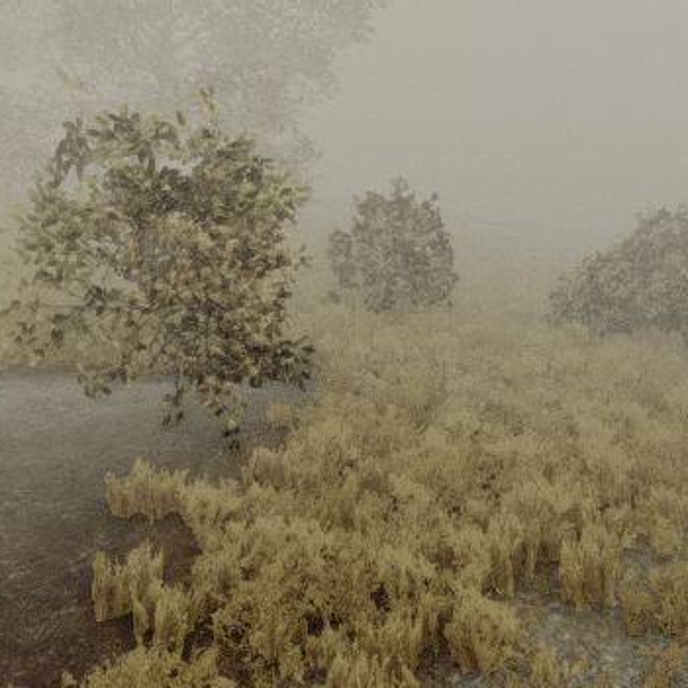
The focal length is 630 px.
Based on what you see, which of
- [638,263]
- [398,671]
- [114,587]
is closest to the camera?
[398,671]

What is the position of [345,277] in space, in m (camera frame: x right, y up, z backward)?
(0.10, 1.57, -14.34)

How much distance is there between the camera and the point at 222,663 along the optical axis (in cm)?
464

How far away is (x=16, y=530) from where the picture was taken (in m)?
5.87

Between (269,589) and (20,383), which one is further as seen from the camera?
(20,383)

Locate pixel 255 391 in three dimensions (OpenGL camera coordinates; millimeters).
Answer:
(-1185, -604, -9452)

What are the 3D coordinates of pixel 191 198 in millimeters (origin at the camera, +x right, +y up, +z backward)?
(-1694, 1682, -7302)

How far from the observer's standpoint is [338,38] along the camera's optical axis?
66.8ft

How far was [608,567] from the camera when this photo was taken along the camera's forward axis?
5149 mm

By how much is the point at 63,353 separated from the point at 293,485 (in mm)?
4684

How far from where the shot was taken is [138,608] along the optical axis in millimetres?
4734

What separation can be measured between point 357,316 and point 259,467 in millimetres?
6552

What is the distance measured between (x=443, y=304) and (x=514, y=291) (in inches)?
211

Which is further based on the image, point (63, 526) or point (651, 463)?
point (651, 463)

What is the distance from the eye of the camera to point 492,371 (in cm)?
1049

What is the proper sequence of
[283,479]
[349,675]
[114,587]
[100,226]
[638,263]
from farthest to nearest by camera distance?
1. [638,263]
2. [100,226]
3. [283,479]
4. [114,587]
5. [349,675]

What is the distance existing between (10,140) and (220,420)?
59.7 feet

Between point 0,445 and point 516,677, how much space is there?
18.2 ft

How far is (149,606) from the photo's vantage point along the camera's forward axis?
489 cm

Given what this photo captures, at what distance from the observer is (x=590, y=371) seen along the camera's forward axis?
33.5ft

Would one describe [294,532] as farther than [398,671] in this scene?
Yes

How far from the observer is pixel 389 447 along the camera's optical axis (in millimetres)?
7406

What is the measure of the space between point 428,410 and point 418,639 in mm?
4784
